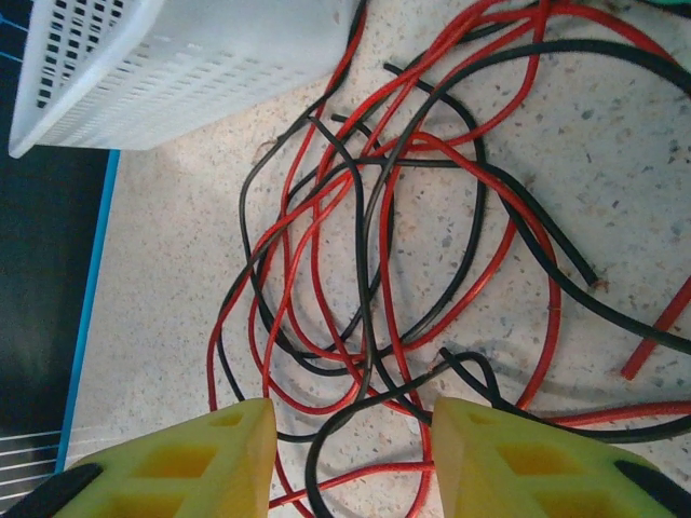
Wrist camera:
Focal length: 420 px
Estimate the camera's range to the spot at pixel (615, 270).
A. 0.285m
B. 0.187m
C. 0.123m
C. 0.123m
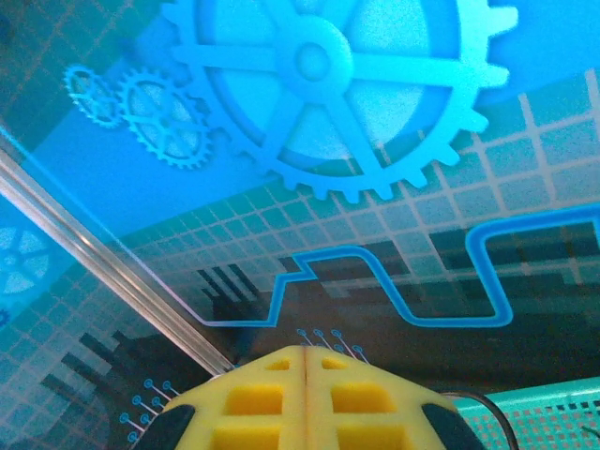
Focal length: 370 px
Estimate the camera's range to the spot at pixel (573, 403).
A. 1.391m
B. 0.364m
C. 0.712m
B. 0.364m
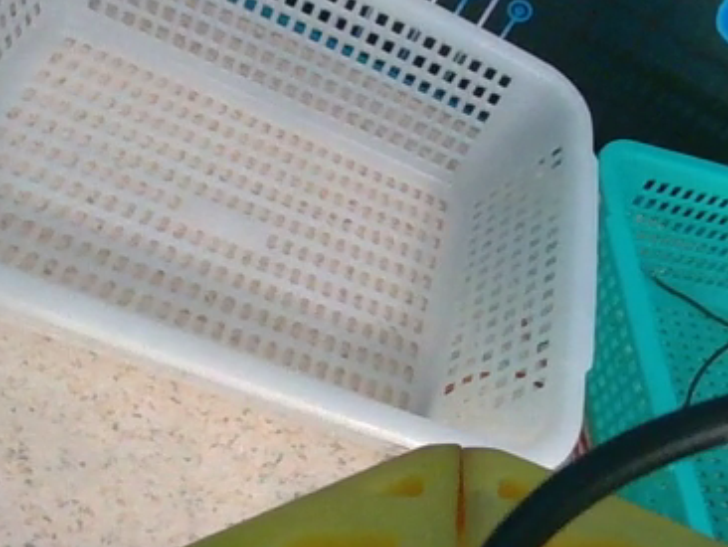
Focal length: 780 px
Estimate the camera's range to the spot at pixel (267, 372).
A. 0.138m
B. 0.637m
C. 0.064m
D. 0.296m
D. 0.296m
